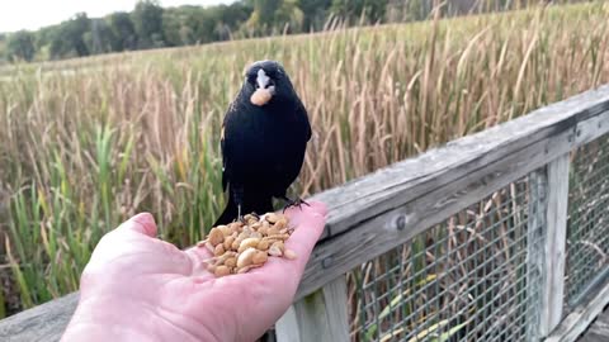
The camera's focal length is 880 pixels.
Range to the wooden post seen at x=550, y=240?
Answer:
About 3.71 m
